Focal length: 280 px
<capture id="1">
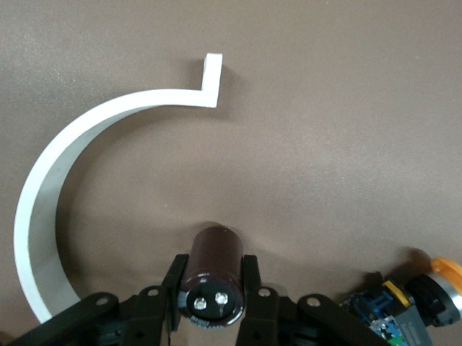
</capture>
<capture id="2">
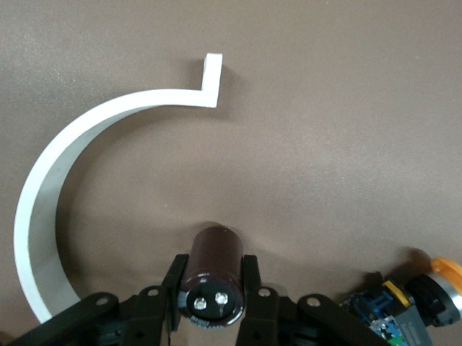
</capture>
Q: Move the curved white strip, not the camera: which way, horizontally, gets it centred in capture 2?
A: Right
